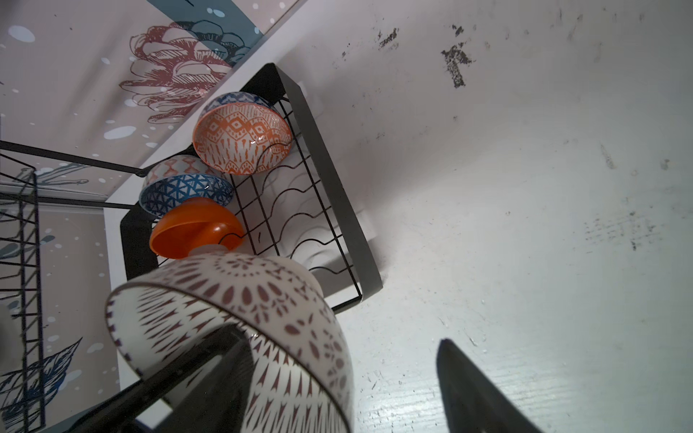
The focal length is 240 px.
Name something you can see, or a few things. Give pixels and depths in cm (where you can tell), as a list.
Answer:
- plain orange bowl (195, 228)
- dark-blue bowl (185, 191): 34.0 cm

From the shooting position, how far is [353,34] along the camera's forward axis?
1.073ft

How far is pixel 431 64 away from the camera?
0.911 feet

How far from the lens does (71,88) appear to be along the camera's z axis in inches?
16.29

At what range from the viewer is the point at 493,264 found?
237mm

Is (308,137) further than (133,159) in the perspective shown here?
No

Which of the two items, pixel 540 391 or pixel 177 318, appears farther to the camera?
pixel 540 391

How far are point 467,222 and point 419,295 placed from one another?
8.9cm

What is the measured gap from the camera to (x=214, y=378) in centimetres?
7.3

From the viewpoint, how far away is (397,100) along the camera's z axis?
0.961ft

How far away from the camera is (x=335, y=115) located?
33.1cm

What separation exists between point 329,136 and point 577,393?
0.35m

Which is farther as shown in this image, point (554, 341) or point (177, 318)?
point (554, 341)

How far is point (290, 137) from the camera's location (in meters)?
0.33

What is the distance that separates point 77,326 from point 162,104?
520 mm

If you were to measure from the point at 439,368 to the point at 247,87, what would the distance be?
34.3cm

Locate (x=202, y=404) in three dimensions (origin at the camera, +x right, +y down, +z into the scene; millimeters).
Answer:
(-38, 47, 64)

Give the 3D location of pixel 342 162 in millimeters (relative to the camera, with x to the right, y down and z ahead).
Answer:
(-3, -63, 321)
